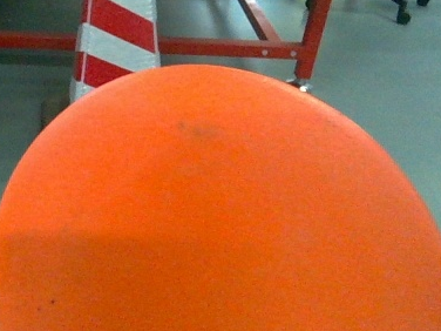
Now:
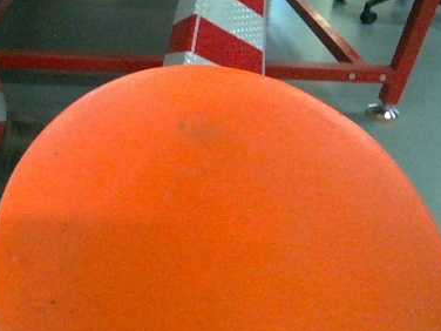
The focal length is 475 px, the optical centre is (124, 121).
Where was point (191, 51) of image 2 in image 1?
[87, 22]
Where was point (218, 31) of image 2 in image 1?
[110, 4]
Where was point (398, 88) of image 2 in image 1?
[309, 64]
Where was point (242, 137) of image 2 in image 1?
moved
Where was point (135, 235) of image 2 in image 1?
moved
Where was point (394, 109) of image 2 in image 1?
[308, 84]
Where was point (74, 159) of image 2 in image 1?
moved
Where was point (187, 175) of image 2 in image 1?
moved
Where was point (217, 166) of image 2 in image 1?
moved
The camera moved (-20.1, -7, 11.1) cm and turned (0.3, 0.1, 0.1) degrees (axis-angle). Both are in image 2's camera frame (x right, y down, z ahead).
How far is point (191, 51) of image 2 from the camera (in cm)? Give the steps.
In image 1: (87, 22)
Lens distortion: small
With the camera's turn undone = (87, 22) rotated by (-0.3, -0.1, -0.1) degrees = (86, 25)
Disparity in x = 86 - 191 = -105 px
Pixels from centre = 86 - 124 = -38 px
Depth = (focal length * move right - pixels from centre * move ahead) / disparity = (475 * (-20.1) - (-38) * 11.1) / (-105) = (-9547.5 - (-421.8)) / (-105) = -9125.7 / (-105) = 86.9 cm
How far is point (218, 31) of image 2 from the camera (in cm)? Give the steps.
In image 1: (110, 4)
Lens distortion: small
With the camera's turn undone = (110, 4) rotated by (-0.3, -0.1, -0.1) degrees = (109, 7)
Disparity in x = 109 - 218 = -109 px
Pixels from centre = 109 - 124 = -15 px
Depth = (focal length * move right - pixels from centre * move ahead) / disparity = (475 * (-20.1) - (-15) * 11.1) / (-109) = (-9547.5 - (-166.5)) / (-109) = -9381 / (-109) = 86.1 cm
